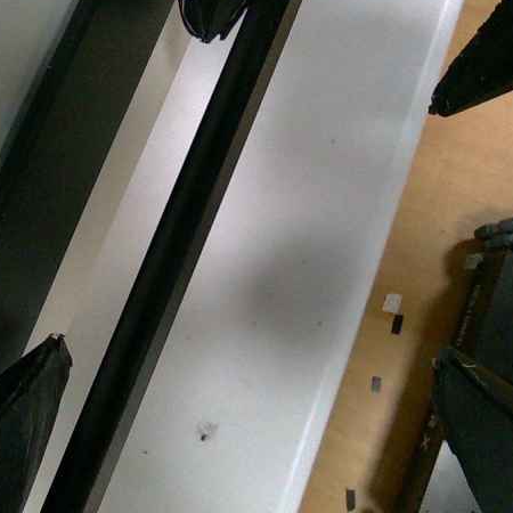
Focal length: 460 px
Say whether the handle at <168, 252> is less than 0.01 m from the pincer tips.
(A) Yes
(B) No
(B) No
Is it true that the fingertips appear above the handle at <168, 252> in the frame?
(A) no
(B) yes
(A) no
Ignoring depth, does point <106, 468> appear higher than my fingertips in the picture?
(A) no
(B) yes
(A) no
